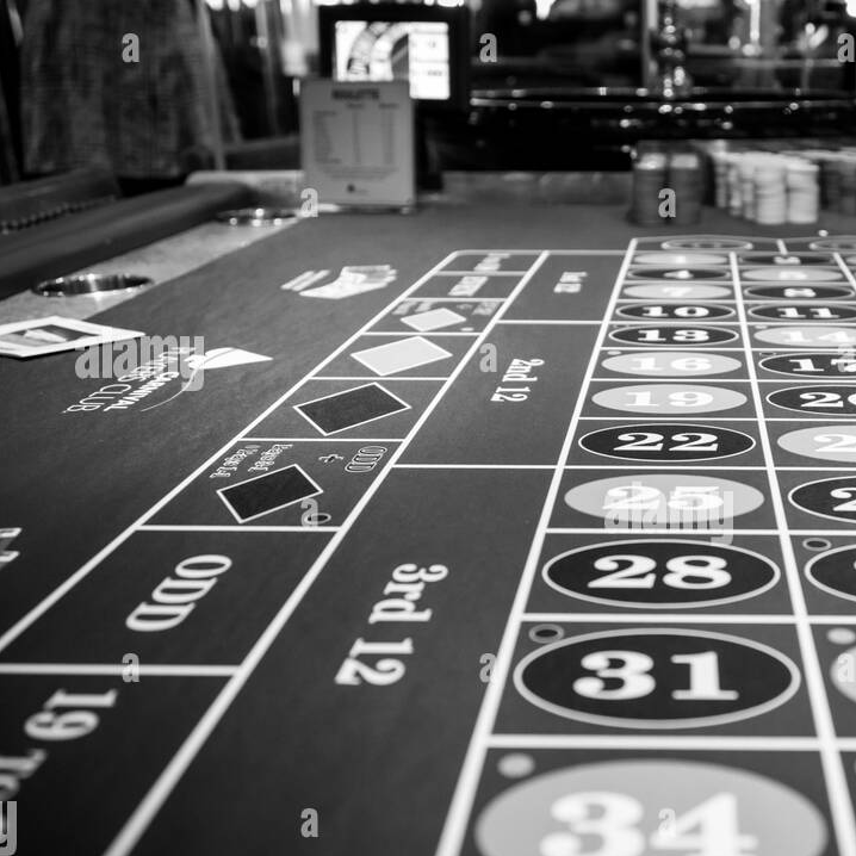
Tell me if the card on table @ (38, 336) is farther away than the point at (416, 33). no
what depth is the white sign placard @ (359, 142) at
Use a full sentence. Measured from the camera, the white sign placard @ (359, 142) is 243.5 centimeters away.
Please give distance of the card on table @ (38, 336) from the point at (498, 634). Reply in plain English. Straight-line distance, the card on table @ (38, 336) to the point at (498, 634): 78.5 centimeters.
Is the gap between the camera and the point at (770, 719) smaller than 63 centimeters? no
